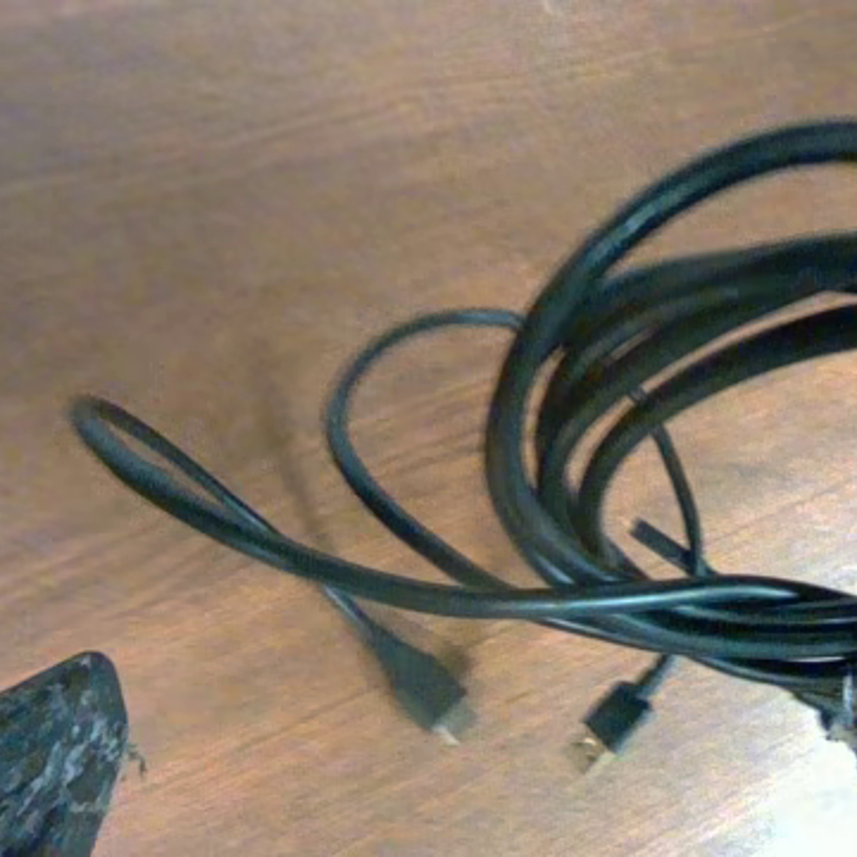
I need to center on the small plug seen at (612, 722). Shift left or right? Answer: My answer: right.
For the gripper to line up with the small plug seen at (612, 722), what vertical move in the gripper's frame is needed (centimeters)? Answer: Move 16.8 centimetres down.
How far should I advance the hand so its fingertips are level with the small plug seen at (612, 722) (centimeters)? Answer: Approximately 15.4 centimetres.
